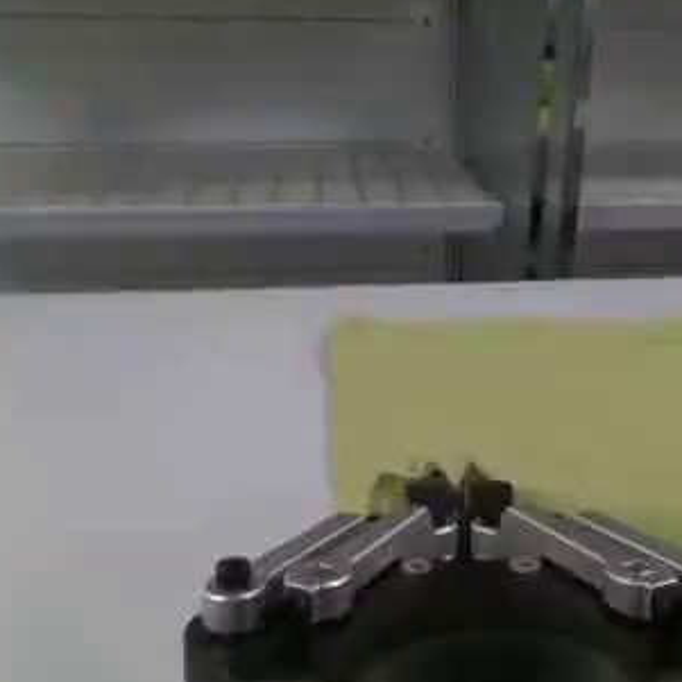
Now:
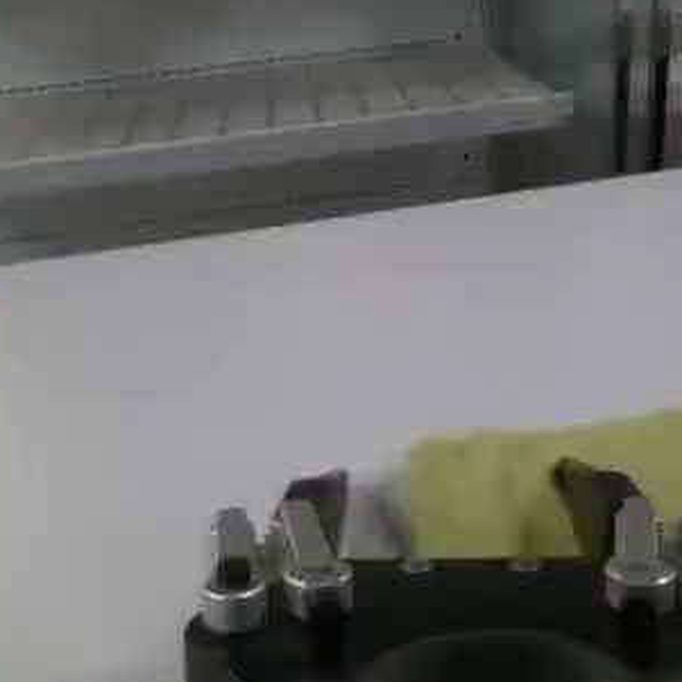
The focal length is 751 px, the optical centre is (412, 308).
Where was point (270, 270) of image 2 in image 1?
[144, 324]
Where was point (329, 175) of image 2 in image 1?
[296, 251]
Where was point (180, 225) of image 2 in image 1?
[153, 281]
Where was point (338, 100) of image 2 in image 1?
[301, 187]
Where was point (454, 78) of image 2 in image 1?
[409, 178]
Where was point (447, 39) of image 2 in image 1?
[417, 142]
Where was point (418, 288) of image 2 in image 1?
[250, 351]
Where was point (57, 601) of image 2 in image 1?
out of view
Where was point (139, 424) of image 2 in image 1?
out of view
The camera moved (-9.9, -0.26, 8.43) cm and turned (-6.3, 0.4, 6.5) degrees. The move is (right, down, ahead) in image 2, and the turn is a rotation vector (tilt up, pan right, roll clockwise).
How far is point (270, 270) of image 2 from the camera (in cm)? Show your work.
Same point in image 1: (144, 324)
Lens distortion: small
Without the rotation = (144, 324) rotated by (6.3, -0.4, -6.5) degrees = (137, 272)
Parallax in x = 137 - 270 = -133 px
Pixels from centre = 137 - 412 = -275 px
Depth = (focal length × move right - pixels from centre × move ahead) / parallax = (751 × (-9.9) - (-275) × 8.43) / (-133) = (-7434.9 - (-2318.25)) / (-133) = -5116.65 / (-133) = 38.5 cm
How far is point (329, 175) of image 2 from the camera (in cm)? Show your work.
Same point in image 1: (296, 251)
Lens distortion: small
Without the rotation = (296, 251) rotated by (6.3, -0.4, -6.5) degrees = (278, 181)
Parallax in x = 278 - 329 = -51 px
Pixels from centre = 278 - 412 = -134 px
Depth = (focal length × move right - pixels from centre × move ahead) / parallax = (751 × (-9.9) - (-134) × 8.43) / (-51) = (-7434.9 - (-1129.62)) / (-51) = -6305.28 / (-51) = 123.6 cm
